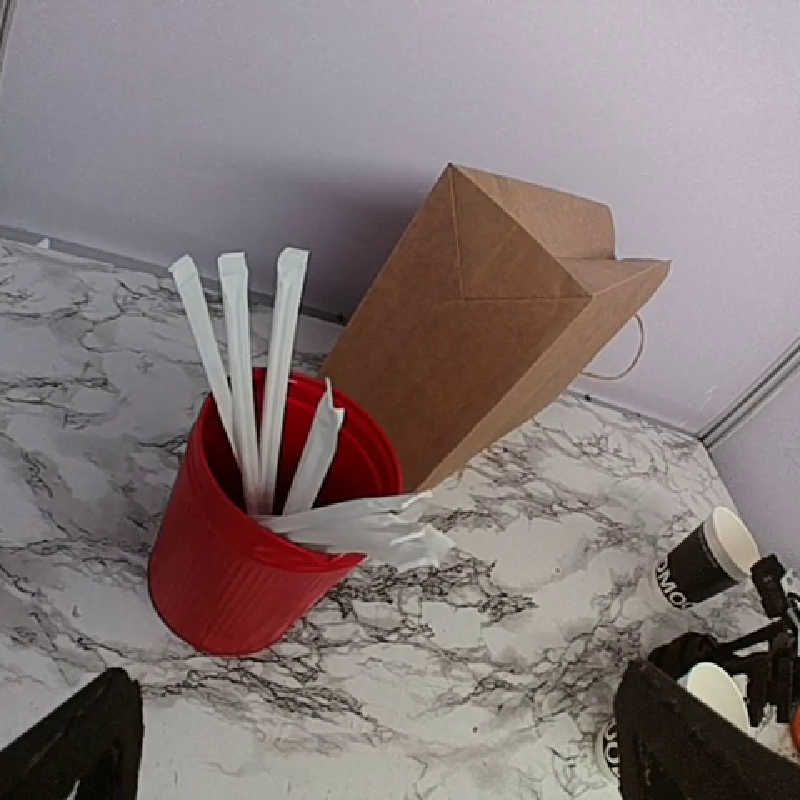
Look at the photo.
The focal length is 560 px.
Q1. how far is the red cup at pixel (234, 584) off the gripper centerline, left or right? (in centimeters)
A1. 6.7 centimetres to the left.

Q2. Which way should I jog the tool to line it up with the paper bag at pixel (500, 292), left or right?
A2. Right.

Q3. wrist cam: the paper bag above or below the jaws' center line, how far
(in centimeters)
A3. 1.8 centimetres up.

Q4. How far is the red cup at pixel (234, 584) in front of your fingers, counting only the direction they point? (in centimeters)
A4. 13.5 centimetres.

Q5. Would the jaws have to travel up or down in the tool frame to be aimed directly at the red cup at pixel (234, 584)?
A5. Down.

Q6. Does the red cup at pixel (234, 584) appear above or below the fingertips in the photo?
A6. Above.

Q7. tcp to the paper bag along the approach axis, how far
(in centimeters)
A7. 25.1 centimetres.

